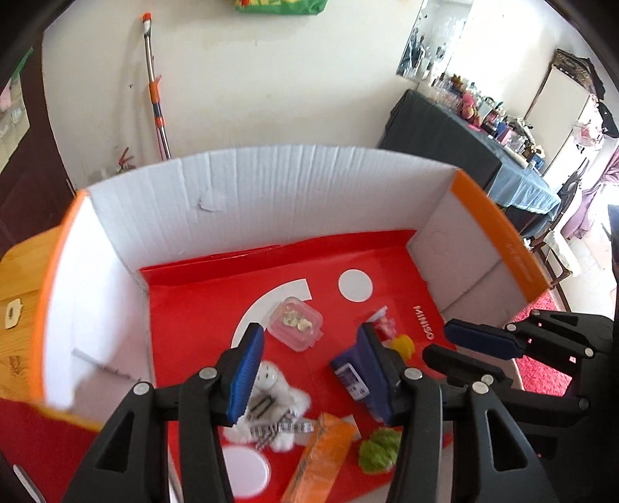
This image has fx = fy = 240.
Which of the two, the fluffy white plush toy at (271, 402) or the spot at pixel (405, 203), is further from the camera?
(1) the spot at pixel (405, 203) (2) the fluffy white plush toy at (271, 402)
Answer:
1
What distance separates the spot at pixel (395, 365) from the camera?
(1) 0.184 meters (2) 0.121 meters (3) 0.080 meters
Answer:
3
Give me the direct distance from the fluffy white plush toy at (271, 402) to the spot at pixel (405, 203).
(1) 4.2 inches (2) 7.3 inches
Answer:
2
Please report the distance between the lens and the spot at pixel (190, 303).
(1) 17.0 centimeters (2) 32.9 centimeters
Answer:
1
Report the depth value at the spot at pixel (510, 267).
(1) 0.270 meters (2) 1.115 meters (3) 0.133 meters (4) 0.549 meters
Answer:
3
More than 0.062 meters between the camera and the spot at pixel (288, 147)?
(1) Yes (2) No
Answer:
1
